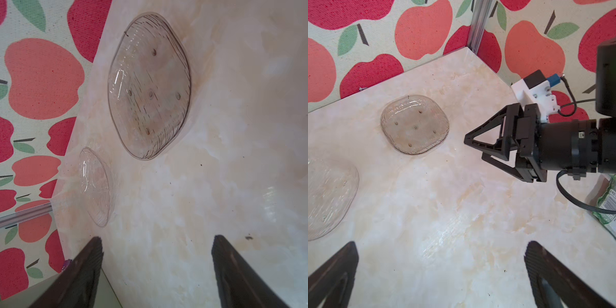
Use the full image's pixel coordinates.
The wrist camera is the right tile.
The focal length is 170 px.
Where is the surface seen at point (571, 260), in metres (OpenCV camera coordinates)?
(0.204, 0.188, 0.357)

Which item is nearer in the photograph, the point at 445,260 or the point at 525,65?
the point at 445,260

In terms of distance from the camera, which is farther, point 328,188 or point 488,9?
point 488,9

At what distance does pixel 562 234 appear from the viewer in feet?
1.228

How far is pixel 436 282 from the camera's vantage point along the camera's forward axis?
284mm

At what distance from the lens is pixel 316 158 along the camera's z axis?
31.2cm

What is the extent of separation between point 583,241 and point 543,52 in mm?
435

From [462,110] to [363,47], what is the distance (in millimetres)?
269

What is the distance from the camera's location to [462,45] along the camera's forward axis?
60.2 cm

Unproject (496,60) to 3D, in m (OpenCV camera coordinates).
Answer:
(0.114, -0.298, 0.600)

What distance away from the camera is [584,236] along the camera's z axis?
1.263 ft

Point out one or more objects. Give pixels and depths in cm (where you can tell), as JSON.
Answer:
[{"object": "smoky tinted plate", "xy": [415, 128], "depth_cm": 39.5}, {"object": "clear plate", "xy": [314, 194]}]

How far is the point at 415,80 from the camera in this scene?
1.505ft

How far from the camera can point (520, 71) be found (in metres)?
0.563

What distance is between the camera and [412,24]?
0.415 m

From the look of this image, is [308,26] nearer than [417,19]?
Yes

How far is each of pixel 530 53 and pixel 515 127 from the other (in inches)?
15.78

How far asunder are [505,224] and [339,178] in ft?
1.100
